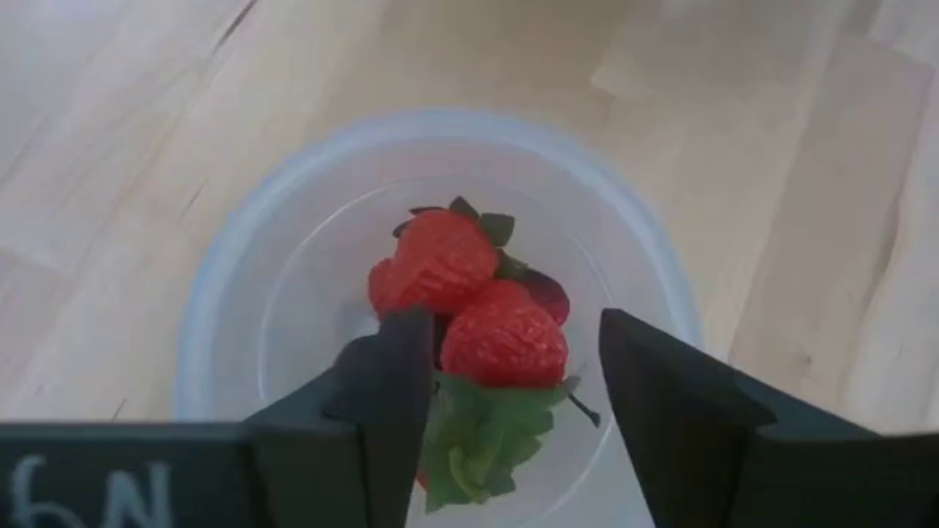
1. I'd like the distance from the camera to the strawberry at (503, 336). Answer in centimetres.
~11.1cm
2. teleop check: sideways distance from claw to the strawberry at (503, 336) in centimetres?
0.2cm left
